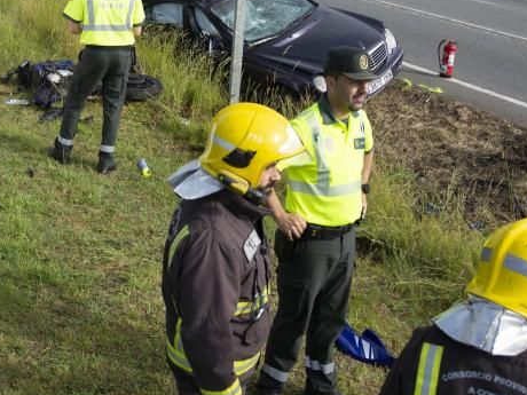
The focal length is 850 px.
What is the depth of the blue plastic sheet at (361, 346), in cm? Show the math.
Edge pixels: (339, 333), (394, 360)
Real span ≈ 31.0 cm
Span in the image = √((394 − 339)² + (360 − 333)²) = 61 px
Depth = focal length × real span ÷ span in the image = 850 × 31.0 ÷ 61 = 432.0 cm
